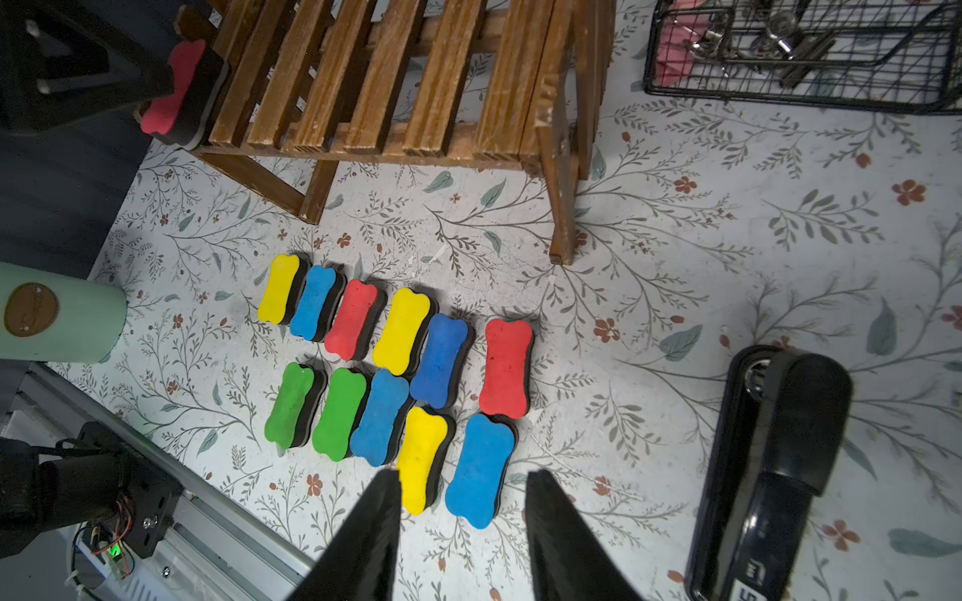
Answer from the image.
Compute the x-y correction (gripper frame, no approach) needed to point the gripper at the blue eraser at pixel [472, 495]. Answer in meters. Right: 0.004 m, down: 0.153 m
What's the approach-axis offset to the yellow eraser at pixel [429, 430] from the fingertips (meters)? 0.137 m
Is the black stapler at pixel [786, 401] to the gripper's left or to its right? Right
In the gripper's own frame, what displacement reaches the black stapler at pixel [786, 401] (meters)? Right: 0.167 m, down: 0.037 m, forward: 0.073 m
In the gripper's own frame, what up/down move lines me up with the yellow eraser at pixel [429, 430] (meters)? Down: 0.128 m
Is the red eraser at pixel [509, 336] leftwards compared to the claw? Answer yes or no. No
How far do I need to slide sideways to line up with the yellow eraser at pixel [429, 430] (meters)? Left: 0.031 m
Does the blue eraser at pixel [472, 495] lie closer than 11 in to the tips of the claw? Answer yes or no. Yes
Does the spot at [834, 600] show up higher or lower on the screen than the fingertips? Lower
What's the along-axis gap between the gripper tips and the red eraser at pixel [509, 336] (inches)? 6.6 in
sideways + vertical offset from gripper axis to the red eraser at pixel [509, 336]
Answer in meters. Right: 0.033 m, down: 0.062 m
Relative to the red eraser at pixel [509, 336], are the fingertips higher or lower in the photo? Lower
